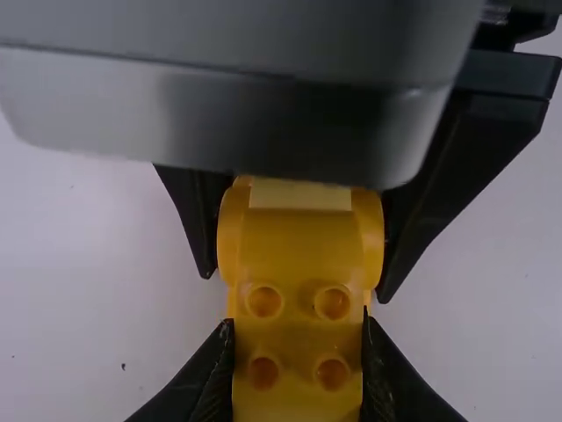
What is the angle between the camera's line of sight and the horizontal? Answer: 84 deg
